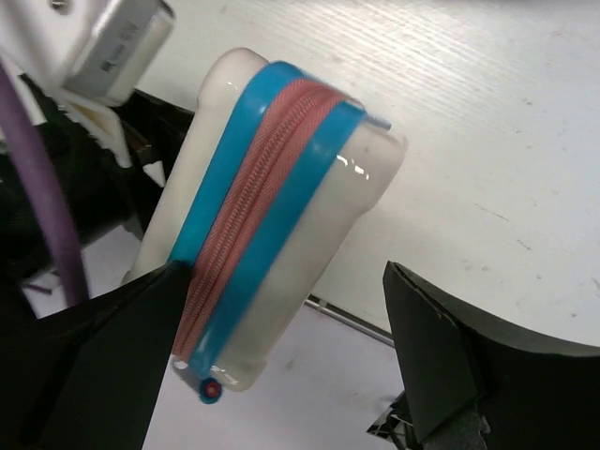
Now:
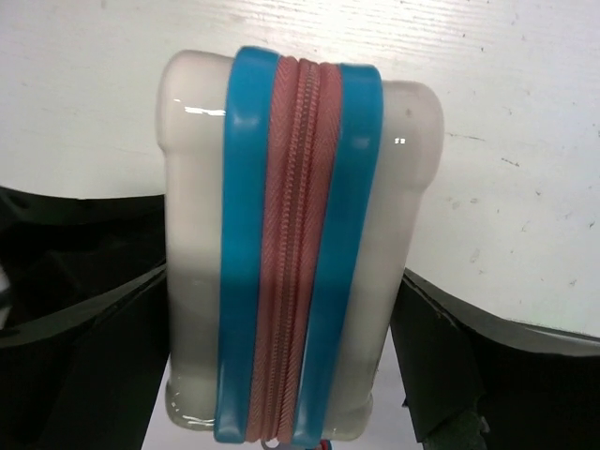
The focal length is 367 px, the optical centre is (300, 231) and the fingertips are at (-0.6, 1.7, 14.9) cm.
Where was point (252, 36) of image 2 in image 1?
[343, 77]
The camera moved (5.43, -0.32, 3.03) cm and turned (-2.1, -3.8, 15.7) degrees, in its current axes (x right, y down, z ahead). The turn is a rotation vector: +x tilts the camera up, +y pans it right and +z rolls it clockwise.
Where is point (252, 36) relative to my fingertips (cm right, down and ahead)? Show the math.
Match in image 1: (343, 77)
Lens distortion: small
With the camera's turn undone = (343, 77) rotated by (2.1, 3.8, -15.7) degrees = (322, 51)
Parallax in x = 322 - 252 = 70 px
Pixels from centre = 322 - 300 = 22 px
Depth = (focal length × move right - pixels from centre × move ahead) / parallax = (367 × 5.43 - 22 × 3.03) / 70 = (1992.81 - 66.66) / 70 = 1926.15 / 70 = 27.5 cm
Right of the camera ≈ -3.6 cm
Down from the camera ≈ -14.9 cm
Offset = (right, down, depth) - fingertips = (-3.6, -14.9, 27.5) - (-0.6, 1.7, 14.9) = (-3.0, -16.6, 12.6) cm
If I closed now, would that point be between the fingertips? no
